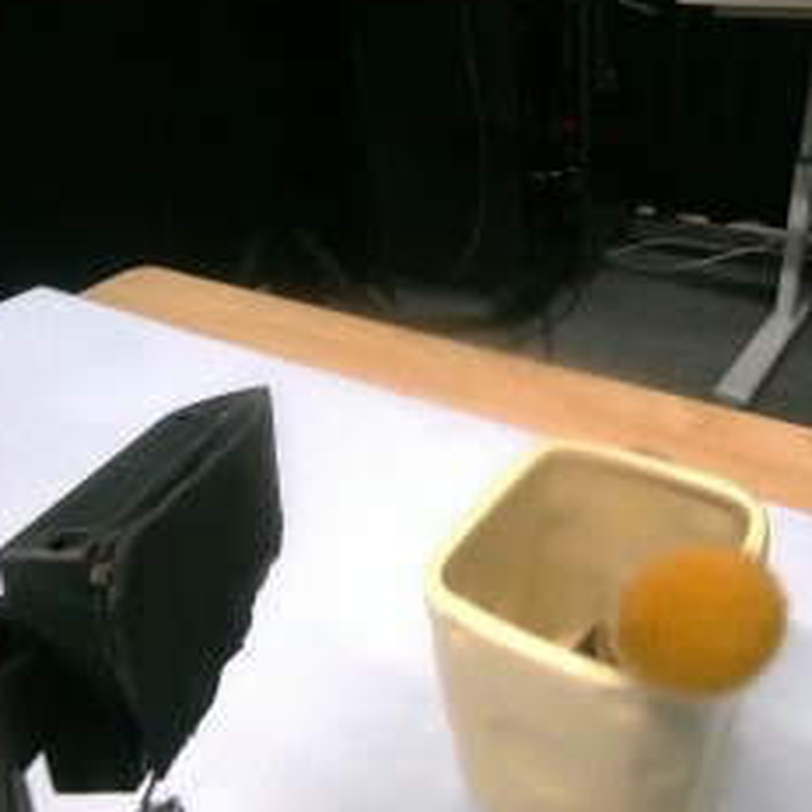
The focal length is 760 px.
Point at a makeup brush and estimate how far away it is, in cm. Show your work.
Pixel: (687, 635)
Edges: (627, 583), (771, 655)
Span in pixels = √((771 − 627)² + (655 − 583)²) = 161 px
Physical span ≈ 3.0 cm
Distance from the camera = focal length × physical span ÷ span in pixels = 760 × 3.0 ÷ 161 = 14.2 cm
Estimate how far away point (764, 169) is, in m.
2.142
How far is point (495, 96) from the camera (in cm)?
149.8
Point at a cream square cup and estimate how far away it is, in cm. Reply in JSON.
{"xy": [575, 740], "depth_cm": 20.0}
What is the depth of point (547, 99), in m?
1.817
